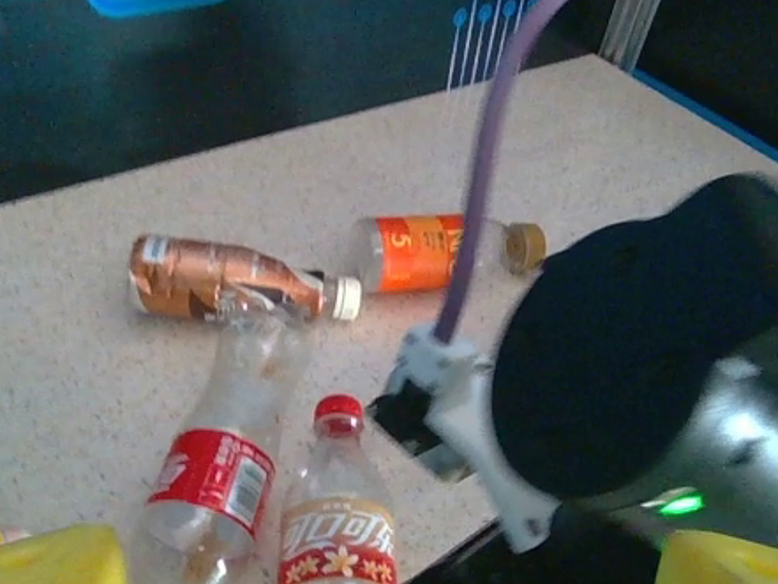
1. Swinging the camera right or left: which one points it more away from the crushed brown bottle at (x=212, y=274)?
right
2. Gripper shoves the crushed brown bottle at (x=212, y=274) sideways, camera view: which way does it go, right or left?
left
